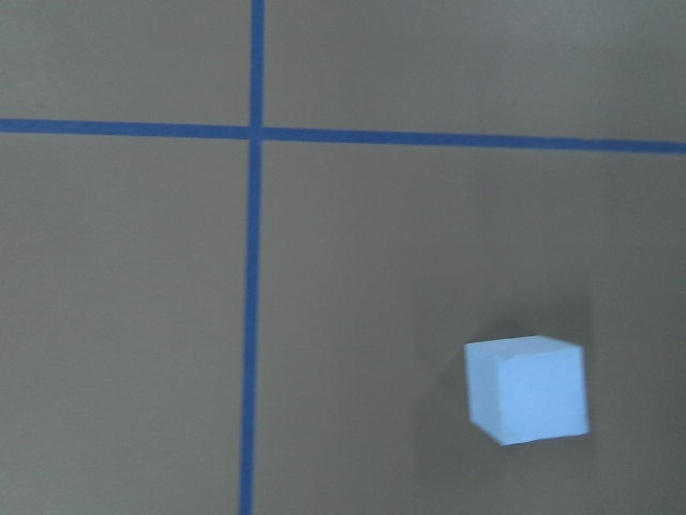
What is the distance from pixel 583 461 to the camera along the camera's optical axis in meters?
0.397

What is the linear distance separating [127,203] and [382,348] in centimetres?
21.1

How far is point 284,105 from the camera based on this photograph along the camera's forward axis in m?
0.363

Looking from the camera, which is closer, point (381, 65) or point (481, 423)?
point (481, 423)

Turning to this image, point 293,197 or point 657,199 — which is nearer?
point 293,197

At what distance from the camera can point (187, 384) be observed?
0.353 meters

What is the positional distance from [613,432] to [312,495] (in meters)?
0.246

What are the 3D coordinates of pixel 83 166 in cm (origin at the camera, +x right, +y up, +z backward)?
(-17.9, 6.4, -34.3)

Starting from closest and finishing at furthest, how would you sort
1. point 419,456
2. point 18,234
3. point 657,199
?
point 18,234 < point 419,456 < point 657,199

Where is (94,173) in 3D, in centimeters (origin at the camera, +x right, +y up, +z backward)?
(-17.2, 6.0, -34.4)

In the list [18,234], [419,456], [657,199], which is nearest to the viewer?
[18,234]

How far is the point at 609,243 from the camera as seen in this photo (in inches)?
15.75

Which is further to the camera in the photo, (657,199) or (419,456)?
(657,199)

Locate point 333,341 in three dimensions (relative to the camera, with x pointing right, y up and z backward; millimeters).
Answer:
(-7, -61, -369)

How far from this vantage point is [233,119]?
0.358m

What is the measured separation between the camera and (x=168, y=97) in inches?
13.83

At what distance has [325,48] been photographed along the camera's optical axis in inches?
14.47

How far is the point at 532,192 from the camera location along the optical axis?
391 millimetres

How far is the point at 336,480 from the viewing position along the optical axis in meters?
0.369

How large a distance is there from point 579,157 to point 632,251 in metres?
0.089

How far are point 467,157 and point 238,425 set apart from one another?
26.3 cm

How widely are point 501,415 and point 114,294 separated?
27.2 centimetres

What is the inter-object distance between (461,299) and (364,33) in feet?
0.701
